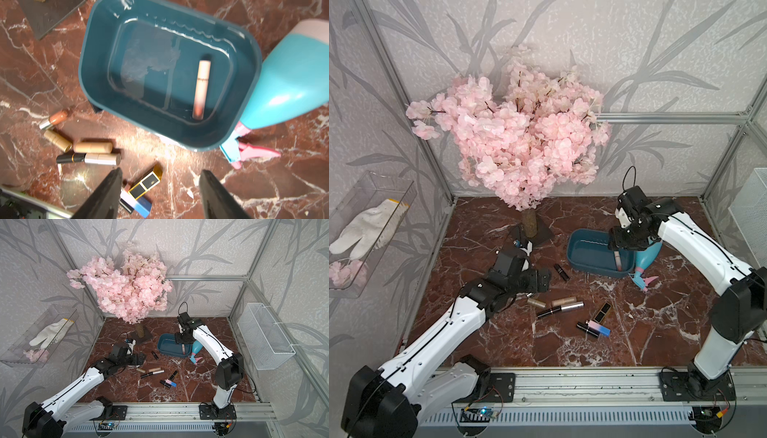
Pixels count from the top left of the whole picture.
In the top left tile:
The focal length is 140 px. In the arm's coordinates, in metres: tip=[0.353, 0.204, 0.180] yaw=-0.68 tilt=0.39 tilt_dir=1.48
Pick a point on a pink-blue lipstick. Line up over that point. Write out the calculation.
Pink-blue lipstick: pixel (138, 204)
Going straight down, the gripper lands at: (180, 113)
Offset right in the image ≈ -0.081 m
Offset up in the image ≈ -0.186 m
Image right, in the arm's axes = (cos(yaw), sin(yaw)) = (cos(-0.68), sin(-0.68)) = (0.778, -0.629)
Image up, in the arm's axes = (-sin(yaw), cos(yaw)) = (0.629, 0.778)
Move = offset right * image right + offset up * image up = -0.081 * (0.778, -0.629) + (-0.186) * (0.629, 0.778) = (-0.180, -0.094) m
Goal = tip + move = (0.353, 0.204) + (-0.180, -0.094) = (0.173, 0.110) m
Length of the move = sqrt((-0.180)^2 + (-0.094)^2) = 0.203 m
Lined up already (within 0.02 m)? 0.203 >= 0.02, so no
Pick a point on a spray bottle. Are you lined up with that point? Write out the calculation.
Spray bottle: pixel (308, 75)
Going straight down, the gripper lands at: (180, 113)
Offset right in the image ≈ 0.141 m
Offset up in the image ≈ 0.065 m
Image right, in the arm's axes = (cos(yaw), sin(yaw)) = (cos(-0.68), sin(-0.68)) = (0.778, -0.629)
Image up, in the arm's axes = (-sin(yaw), cos(yaw)) = (0.629, 0.778)
Move = offset right * image right + offset up * image up = 0.141 * (0.778, -0.629) + 0.065 * (0.629, 0.778) = (0.151, -0.038) m
Goal = tip + move = (0.353, 0.204) + (0.151, -0.038) = (0.504, 0.166) m
Length of the move = sqrt(0.151^2 + (-0.038)^2) = 0.156 m
Lined up (within 0.02 m)? 0.156 >= 0.02, so no
